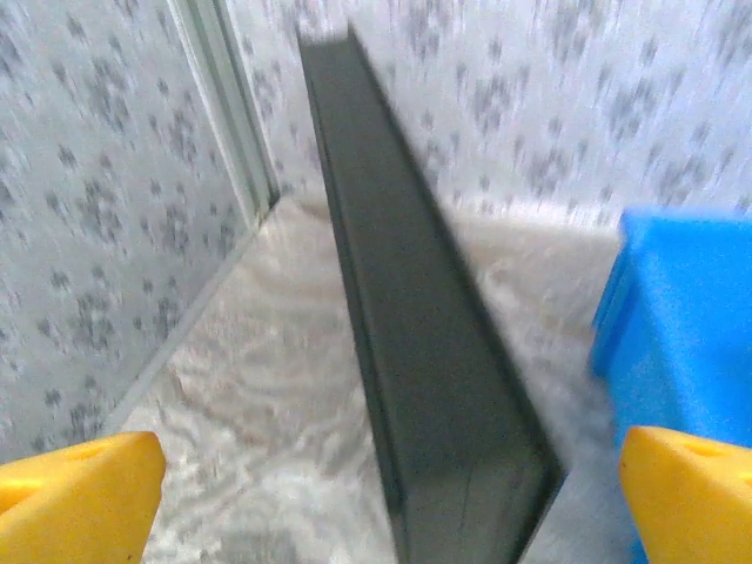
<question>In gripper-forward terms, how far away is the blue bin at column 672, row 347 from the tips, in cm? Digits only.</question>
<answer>10.5</answer>
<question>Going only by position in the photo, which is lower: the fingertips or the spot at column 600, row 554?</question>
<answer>the spot at column 600, row 554</answer>
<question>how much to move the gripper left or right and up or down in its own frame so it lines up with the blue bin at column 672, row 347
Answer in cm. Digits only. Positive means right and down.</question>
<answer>(12.8, 4.3)</answer>
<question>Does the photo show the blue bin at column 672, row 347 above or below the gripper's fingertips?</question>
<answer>above</answer>
